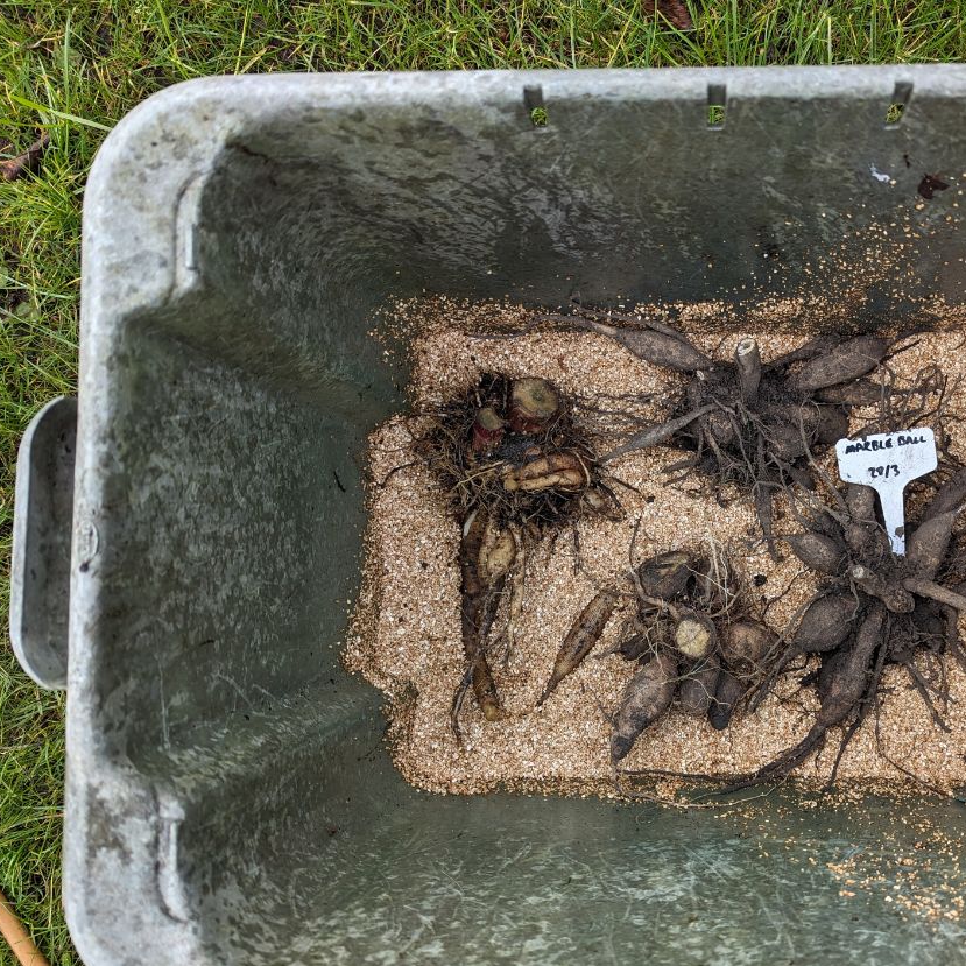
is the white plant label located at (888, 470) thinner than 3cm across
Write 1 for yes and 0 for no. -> 0
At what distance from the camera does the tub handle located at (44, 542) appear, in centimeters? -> 48.4cm
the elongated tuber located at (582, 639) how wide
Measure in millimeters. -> 18mm
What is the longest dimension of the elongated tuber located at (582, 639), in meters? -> 0.082m
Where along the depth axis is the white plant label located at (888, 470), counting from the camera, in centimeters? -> 64.0cm
